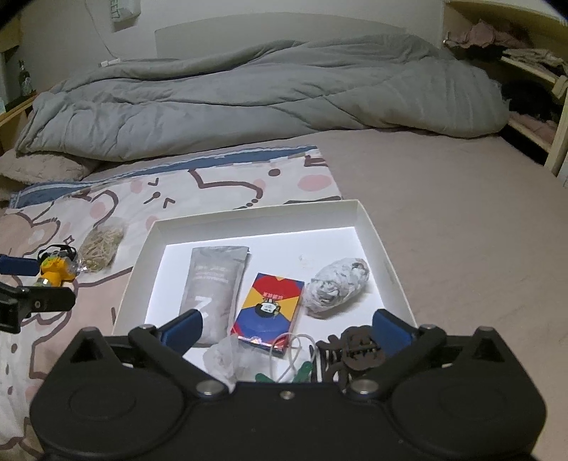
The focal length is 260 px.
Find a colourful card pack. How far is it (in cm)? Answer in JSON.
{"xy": [267, 314], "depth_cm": 28.1}
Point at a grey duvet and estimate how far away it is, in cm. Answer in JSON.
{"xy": [283, 88], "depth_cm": 64.7}
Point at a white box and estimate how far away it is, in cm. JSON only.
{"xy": [290, 240], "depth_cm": 39.1}
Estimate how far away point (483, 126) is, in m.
0.700
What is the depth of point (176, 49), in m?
0.848
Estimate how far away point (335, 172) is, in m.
0.561
